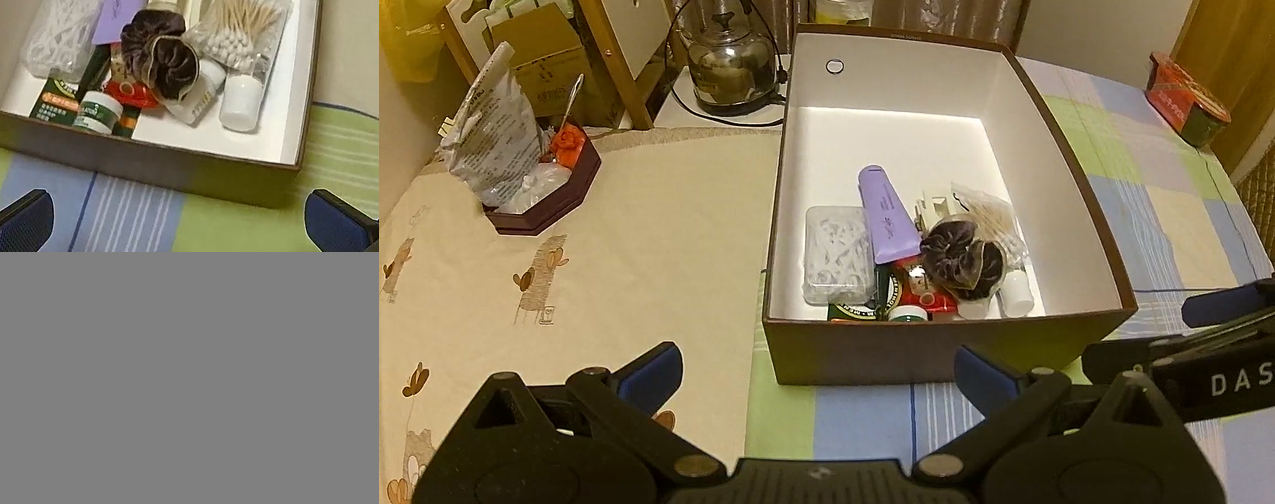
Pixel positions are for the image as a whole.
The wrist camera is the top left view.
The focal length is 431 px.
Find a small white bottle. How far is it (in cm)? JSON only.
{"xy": [240, 102], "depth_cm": 30.6}
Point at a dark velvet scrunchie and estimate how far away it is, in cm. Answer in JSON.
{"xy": [160, 56], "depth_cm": 28.2}
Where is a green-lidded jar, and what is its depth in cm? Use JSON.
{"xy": [96, 116], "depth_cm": 31.2}
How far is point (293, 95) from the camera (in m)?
0.323
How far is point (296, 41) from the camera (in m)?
0.349
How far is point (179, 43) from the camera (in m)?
0.276
